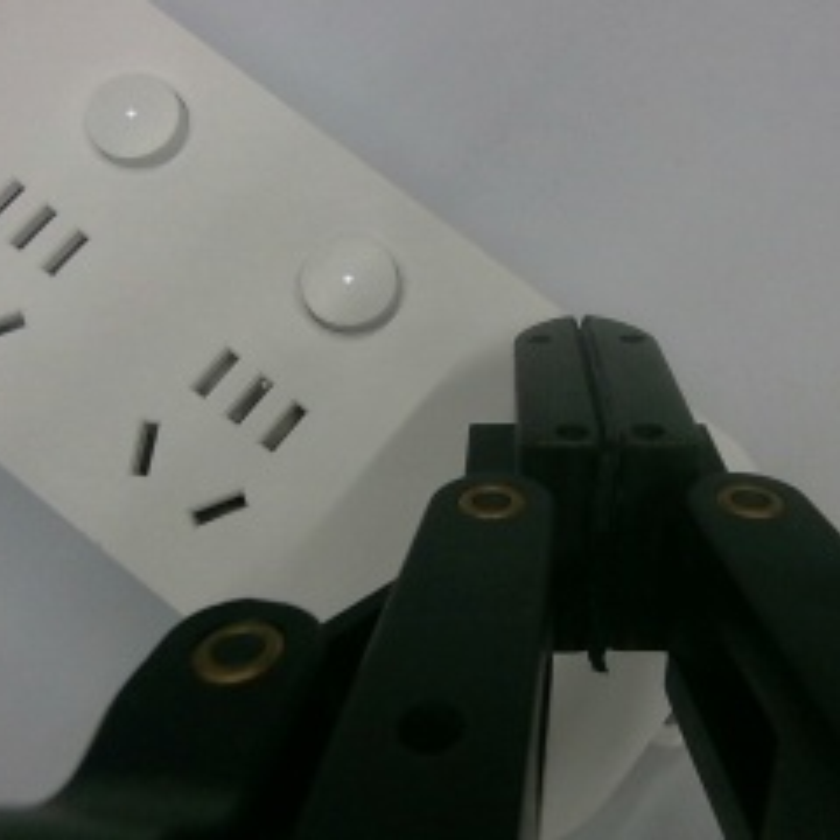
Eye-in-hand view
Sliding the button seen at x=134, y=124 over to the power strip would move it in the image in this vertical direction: down.
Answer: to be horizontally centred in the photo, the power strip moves right.
